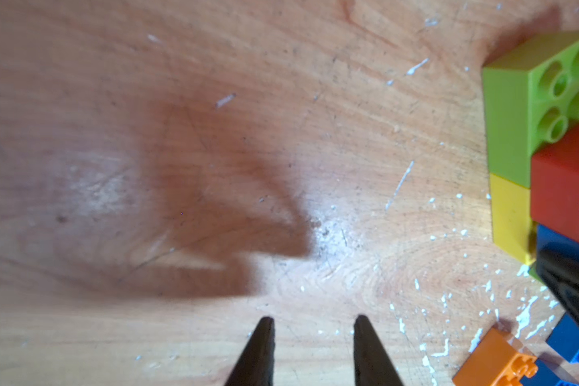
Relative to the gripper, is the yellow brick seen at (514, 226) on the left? No
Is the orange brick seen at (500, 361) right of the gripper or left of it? Right
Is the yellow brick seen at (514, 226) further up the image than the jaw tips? Yes
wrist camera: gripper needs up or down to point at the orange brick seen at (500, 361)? Down
